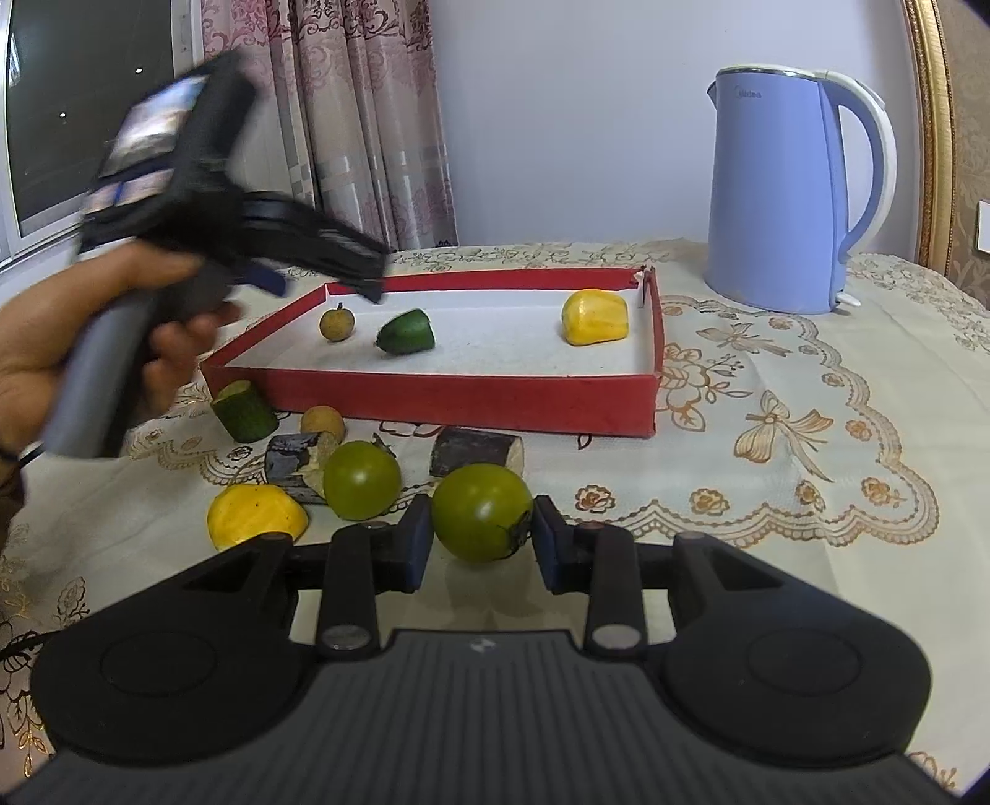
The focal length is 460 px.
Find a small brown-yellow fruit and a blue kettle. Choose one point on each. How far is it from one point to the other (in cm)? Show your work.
Small brown-yellow fruit: pixel (338, 324), depth ≈ 38.0 cm
Blue kettle: pixel (786, 192), depth ≈ 31.5 cm
Gap across the image ≈ 41.2 cm
Depth gap = 38.0 - 31.5 = 6.5 cm
Total distance = sqrt(gap across the image^2 + depth gap^2) = sqrt(41.2^2 + 6.5^2) = 41.7 cm
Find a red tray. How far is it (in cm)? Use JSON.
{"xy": [434, 396], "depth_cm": 24.8}
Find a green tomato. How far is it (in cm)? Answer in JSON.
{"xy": [481, 522], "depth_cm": 12.7}
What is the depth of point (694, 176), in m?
0.94
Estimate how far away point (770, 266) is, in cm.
35.2
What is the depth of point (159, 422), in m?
0.31
